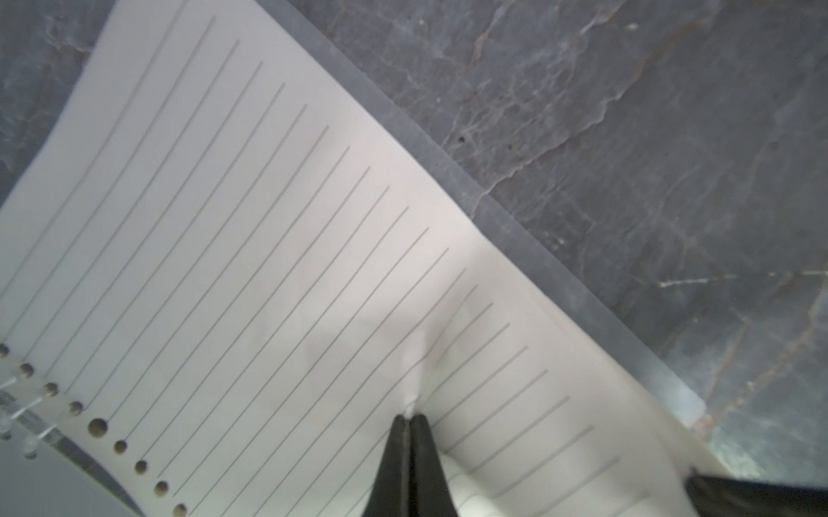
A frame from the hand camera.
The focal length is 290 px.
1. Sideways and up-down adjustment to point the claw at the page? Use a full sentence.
The sideways and vertical offset from the gripper's axis to the page is 0.053 m left and 0.036 m up.
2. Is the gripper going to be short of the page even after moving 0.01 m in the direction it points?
yes
